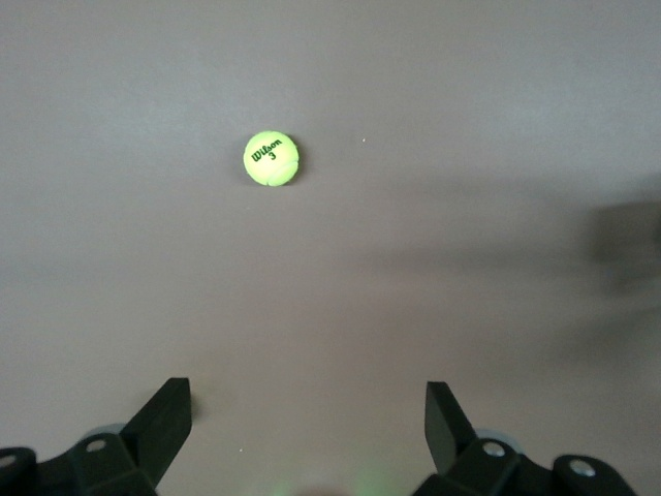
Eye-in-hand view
the ball left-right relation to gripper = Left
the ball depth along approach from the fingertips = 330 millimetres
